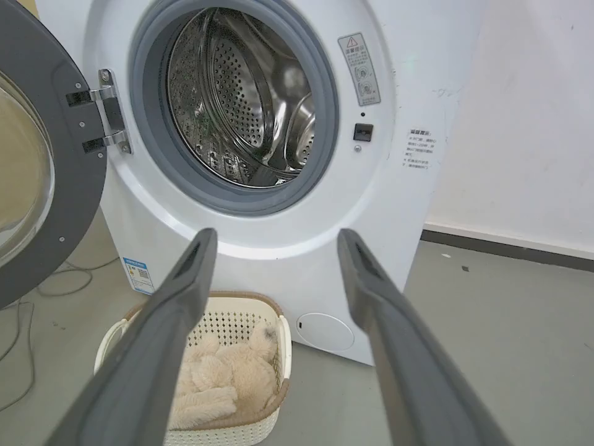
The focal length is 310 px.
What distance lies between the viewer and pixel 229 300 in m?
0.596

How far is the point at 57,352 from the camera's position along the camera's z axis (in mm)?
624

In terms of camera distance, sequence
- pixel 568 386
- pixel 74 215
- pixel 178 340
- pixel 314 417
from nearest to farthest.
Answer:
pixel 178 340, pixel 74 215, pixel 314 417, pixel 568 386

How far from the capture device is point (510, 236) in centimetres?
92.2

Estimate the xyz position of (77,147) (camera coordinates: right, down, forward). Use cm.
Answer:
(-34.4, -11.8, 44.0)

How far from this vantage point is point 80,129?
438 mm

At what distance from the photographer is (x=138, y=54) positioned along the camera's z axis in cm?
42.4

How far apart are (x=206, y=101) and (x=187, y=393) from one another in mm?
704

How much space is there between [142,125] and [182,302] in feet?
1.653

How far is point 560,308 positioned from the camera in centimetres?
80.6

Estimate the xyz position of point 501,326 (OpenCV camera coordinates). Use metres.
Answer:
(0.487, 0.247, 0.753)

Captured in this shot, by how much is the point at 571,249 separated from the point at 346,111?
0.895 metres

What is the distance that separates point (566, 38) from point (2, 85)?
1032 mm

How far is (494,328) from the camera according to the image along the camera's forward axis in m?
0.746

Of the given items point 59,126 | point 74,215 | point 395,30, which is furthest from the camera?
point 74,215

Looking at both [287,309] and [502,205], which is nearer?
[287,309]

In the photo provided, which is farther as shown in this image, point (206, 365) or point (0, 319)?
point (0, 319)

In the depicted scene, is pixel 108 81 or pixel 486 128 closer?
pixel 108 81

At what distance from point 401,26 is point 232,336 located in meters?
0.599

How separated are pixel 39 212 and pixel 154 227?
0.207 m

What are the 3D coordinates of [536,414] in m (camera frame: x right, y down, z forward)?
(0.449, 0.359, 0.582)

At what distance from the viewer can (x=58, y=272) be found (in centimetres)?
83.3

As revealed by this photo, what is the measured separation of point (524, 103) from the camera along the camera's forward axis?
746 millimetres
